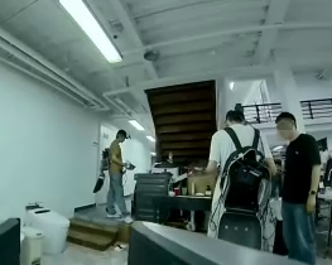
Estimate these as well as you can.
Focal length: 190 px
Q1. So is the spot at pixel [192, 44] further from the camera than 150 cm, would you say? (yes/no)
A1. Yes.

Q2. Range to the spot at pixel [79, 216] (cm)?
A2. 285 cm.

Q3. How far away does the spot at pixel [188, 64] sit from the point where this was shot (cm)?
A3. 310 cm.

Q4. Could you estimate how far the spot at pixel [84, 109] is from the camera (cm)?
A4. 352 cm.

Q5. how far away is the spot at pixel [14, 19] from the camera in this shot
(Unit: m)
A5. 1.50 m.

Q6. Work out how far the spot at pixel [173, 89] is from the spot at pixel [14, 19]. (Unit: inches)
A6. 113 in.

